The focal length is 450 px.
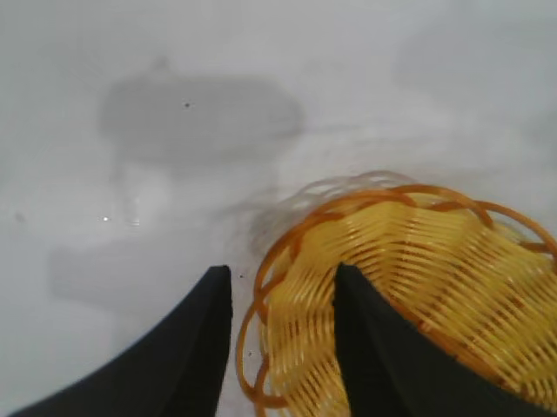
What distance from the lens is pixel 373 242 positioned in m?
0.190

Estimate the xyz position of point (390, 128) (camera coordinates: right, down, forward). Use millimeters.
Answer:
(48, -31, 202)

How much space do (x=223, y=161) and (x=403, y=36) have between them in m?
0.098

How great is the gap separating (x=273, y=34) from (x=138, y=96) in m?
0.067

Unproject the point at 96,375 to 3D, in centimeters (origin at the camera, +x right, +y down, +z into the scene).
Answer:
(-3.0, 2.8, 7.2)

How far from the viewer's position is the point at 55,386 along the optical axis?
8.29 inches

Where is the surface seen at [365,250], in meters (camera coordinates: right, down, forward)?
(0.034, 0.023, 0.191)

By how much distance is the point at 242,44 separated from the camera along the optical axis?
0.666 feet

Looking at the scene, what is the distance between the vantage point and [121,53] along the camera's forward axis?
0.205 metres

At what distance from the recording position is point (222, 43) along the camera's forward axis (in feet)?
0.667

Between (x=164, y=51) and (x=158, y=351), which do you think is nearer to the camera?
(x=158, y=351)

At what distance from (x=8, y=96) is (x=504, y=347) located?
24.5 cm

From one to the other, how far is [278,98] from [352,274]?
112 millimetres

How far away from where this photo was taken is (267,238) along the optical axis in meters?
0.207

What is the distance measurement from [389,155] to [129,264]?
12.8 centimetres

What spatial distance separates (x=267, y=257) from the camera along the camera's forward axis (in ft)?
0.668

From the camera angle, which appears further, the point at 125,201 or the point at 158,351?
the point at 125,201

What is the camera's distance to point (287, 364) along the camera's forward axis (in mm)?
200

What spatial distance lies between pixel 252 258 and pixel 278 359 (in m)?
0.046

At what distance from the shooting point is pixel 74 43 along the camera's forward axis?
20.6cm

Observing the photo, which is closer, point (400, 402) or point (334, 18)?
point (400, 402)
